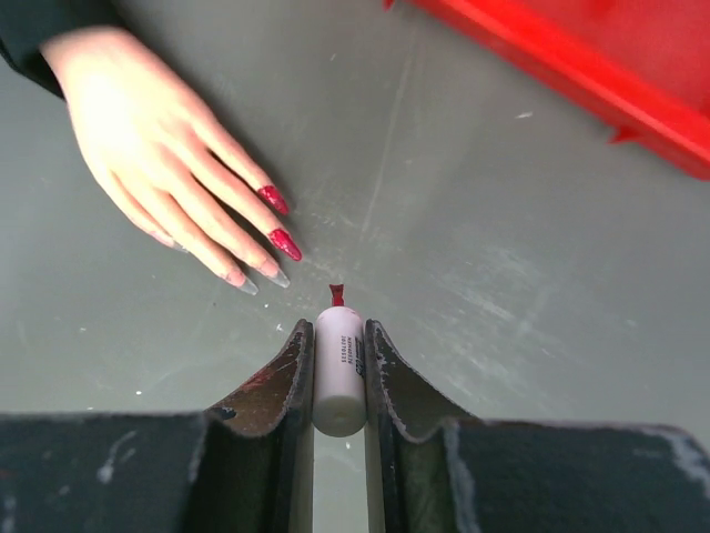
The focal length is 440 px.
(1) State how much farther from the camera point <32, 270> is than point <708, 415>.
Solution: 4.7 centimeters
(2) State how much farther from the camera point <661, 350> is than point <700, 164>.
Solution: 5.1 centimeters
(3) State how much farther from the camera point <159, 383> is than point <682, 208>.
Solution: 6.4 centimeters
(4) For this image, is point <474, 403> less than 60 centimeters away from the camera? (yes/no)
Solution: yes
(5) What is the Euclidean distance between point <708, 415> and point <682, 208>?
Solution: 13.0 centimeters
